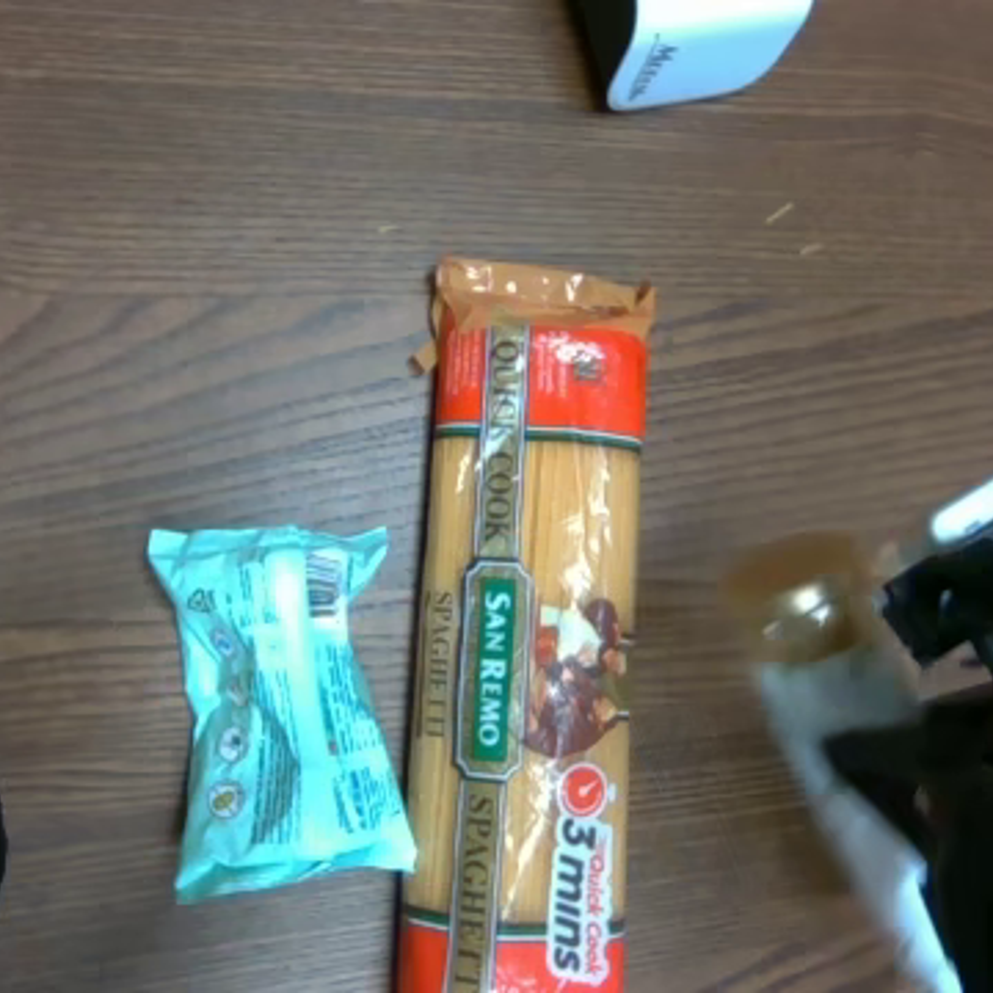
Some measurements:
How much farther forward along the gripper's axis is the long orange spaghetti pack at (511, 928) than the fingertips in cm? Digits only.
14.2

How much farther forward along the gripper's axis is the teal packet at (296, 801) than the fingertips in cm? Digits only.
15.8

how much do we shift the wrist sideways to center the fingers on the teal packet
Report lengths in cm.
5.4 left

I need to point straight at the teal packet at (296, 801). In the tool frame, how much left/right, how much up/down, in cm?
5.4 left, 15.5 down

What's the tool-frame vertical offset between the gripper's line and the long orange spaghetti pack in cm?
19.7 down

